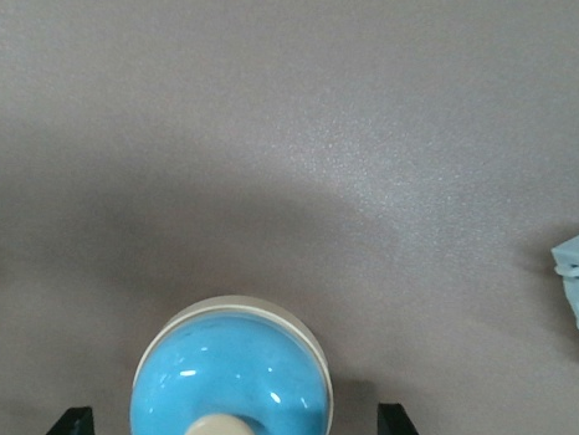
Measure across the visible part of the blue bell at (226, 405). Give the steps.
Actual span ~ 5.4 cm
Edge pixels: (134, 391), (329, 421)
Apparent span = sqrt((329 - 134)**2 + (421 - 391)**2) = 197 px
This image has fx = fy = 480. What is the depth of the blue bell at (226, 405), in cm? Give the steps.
Depth = focal length * actual span / apparent span = 480 * 5.4 / 197 = 13.2 cm
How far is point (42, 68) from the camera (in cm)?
15.3
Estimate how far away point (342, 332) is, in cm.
15.7
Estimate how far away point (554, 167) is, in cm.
15.1
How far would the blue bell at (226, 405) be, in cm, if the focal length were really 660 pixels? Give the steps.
Depth = focal length * actual span / apparent span = 660 * 5.4 / 197 = 18.1 cm
